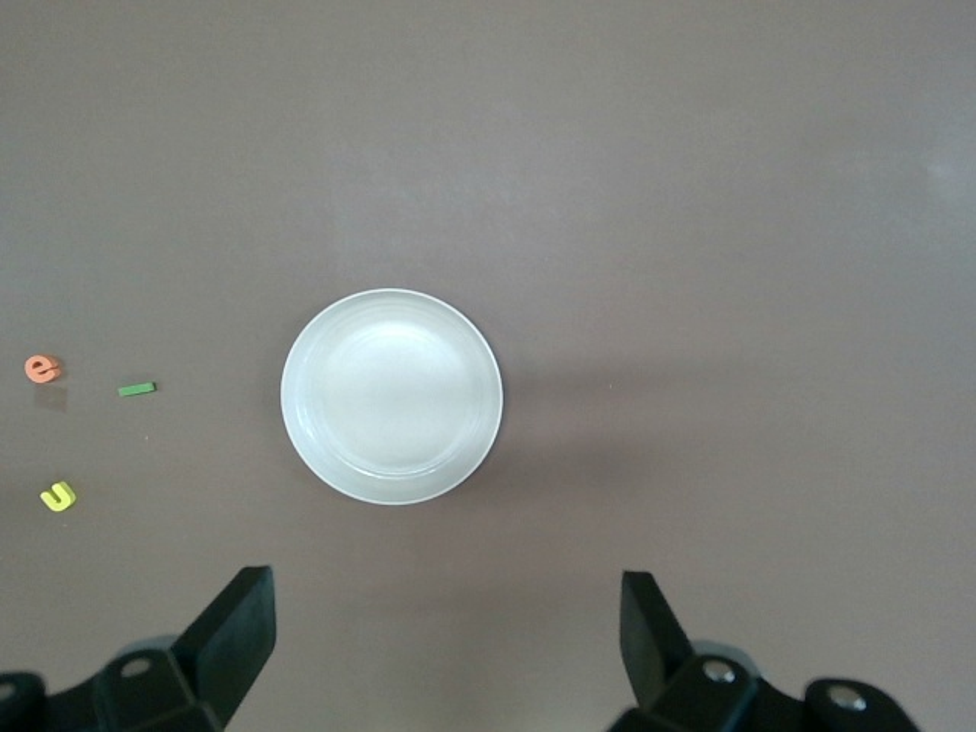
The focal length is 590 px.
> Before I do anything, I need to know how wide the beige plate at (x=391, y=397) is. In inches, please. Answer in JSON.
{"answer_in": 7.8}
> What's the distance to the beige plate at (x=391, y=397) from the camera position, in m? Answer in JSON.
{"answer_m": 0.551}
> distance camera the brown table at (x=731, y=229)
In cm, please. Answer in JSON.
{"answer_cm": 53.5}
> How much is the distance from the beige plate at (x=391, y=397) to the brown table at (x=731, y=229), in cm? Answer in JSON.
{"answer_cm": 34.8}
